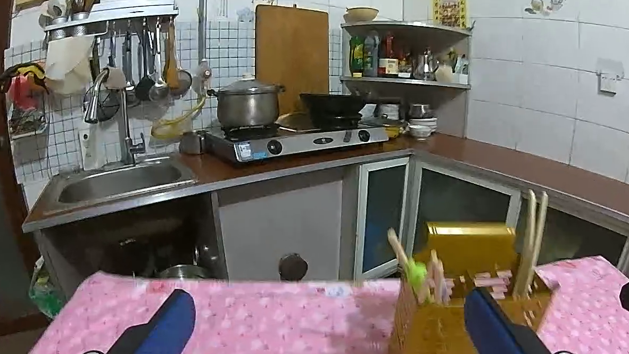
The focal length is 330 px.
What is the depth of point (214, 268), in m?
1.150
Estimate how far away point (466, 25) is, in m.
1.612
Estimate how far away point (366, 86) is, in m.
1.895
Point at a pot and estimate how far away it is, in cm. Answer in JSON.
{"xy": [246, 102], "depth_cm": 114.5}
